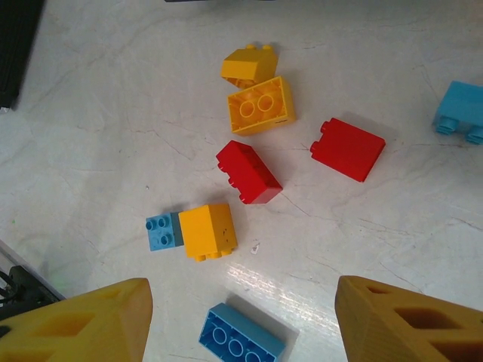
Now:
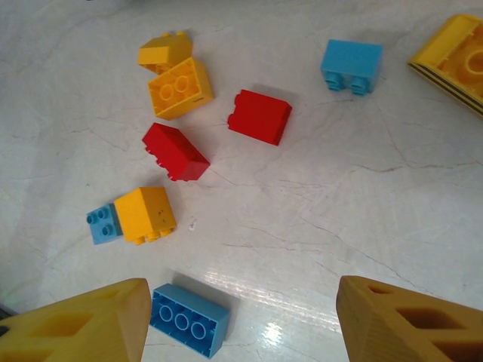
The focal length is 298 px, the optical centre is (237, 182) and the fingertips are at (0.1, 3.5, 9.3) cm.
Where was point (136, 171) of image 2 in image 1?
[200, 182]
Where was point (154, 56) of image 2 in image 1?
[239, 71]
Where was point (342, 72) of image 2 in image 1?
[464, 120]
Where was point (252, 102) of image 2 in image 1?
[342, 133]
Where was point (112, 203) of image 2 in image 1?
[174, 213]
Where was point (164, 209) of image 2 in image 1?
[228, 228]
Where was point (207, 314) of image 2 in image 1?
[262, 344]
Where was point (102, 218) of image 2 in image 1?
[162, 226]
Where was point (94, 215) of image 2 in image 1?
[154, 222]
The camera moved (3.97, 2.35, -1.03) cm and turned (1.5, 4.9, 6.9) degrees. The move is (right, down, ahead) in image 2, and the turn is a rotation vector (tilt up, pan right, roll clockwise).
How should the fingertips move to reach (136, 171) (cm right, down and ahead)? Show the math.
Match in image 1: (200, 182)
Lens distortion: small
With the camera's turn undone = (200, 182) rotated by (-1.5, -4.9, -6.9) degrees = (175, 196)
Parallax in x = 175 - 136 = 39 px
Pixels from centre = 175 - 237 = -62 px
Depth = (focal length * move right - pixels from centre * move ahead) / parallax = (298 * 3.97 - (-62) * (-1.03)) / 39 = (1183.06 - 63.86) / 39 = 1119.2 / 39 = 28.7 cm
Right of the camera: about -9.9 cm
Down from the camera: about -1.0 cm
From the fingertips = (right, down, depth) - fingertips = (-9.9, -1.0, 28.7) - (0.1, 3.5, 9.3) = (-10.0, -4.5, 19.4) cm
Would the fingertips close on that exact spot? no
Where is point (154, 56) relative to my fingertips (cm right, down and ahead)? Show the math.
Match in image 1: (239, 71)
Lens distortion: small
With the camera's turn undone = (239, 71) rotated by (-1.5, -4.9, -6.9) degrees = (201, 81)
Parallax in x = 201 - 154 = 47 px
Pixels from centre = 201 - 237 = -36 px
Depth = (focal length * move right - pixels from centre * move ahead) / parallax = (298 * 3.97 - (-36) * (-1.03)) / 47 = (1183.06 - 37.08) / 47 = 1145.98 / 47 = 24.4 cm
Right of the camera = (x - centre x) * depth / focal length = (154 - 237) * 24.4 / 298 = -6.8 cm
Down from the camera = (y - centre y) * depth / focal length = (56 - 182) * 24.4 / 298 = -10.3 cm
From the fingertips = (right, down, depth) - fingertips = (-6.8, -10.3, 24.4) - (0.1, 3.5, 9.3) = (-6.9, -13.8, 15.1) cm
Would the fingertips close on that exact spot? no
